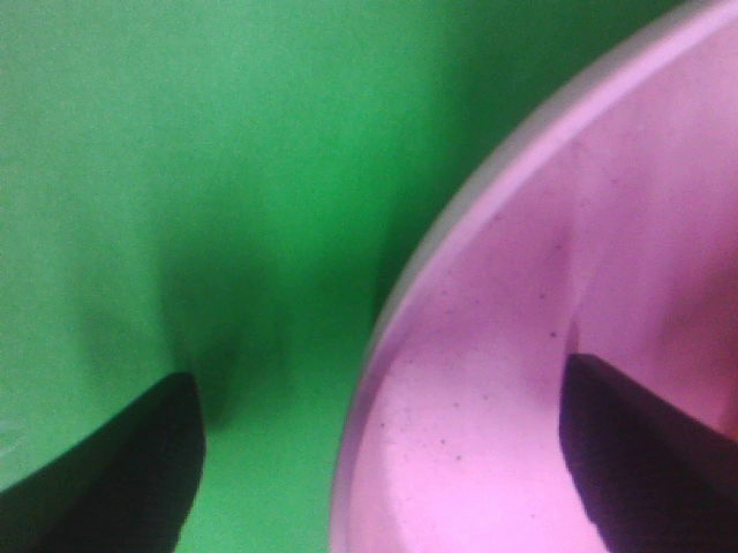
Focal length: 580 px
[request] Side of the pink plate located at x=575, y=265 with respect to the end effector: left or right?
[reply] The pink plate located at x=575, y=265? right.
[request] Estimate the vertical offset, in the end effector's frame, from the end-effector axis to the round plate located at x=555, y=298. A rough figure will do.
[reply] Move 1 inch up.
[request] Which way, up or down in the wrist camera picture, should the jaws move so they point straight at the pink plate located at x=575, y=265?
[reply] Go up to aim at the pink plate located at x=575, y=265.
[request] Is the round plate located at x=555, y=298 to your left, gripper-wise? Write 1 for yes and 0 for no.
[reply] 0
